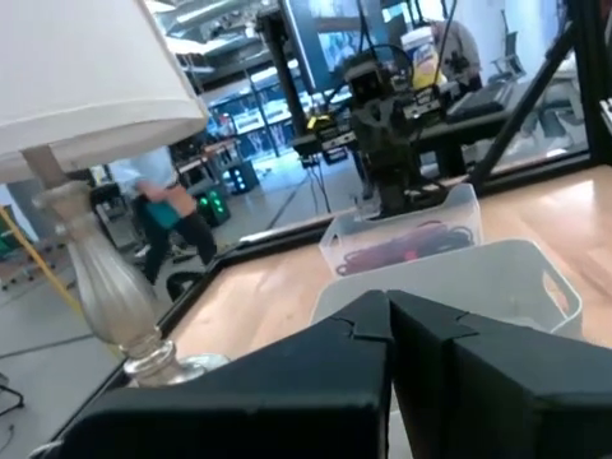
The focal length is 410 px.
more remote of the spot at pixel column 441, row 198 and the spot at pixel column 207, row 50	The spot at pixel column 207, row 50.
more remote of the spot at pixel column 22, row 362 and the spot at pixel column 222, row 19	The spot at pixel column 222, row 19.
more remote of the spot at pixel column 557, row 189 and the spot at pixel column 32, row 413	The spot at pixel column 32, row 413.
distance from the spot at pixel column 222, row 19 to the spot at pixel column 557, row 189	4.53 m.
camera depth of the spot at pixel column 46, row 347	3.32 m.
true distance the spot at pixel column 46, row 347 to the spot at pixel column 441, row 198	3.57 m.
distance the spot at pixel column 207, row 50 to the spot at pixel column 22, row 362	3.35 m.
